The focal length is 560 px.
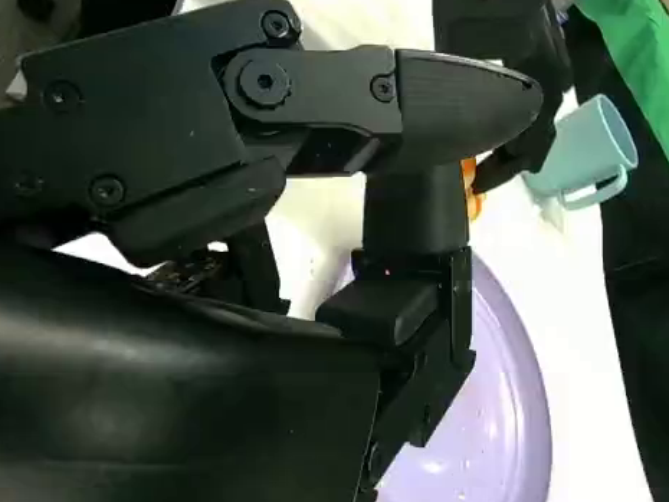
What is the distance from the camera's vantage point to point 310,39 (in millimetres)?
347

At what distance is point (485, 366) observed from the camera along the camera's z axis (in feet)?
1.070

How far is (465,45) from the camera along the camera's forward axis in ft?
0.798

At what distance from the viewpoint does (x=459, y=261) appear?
0.125m

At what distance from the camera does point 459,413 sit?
298 millimetres
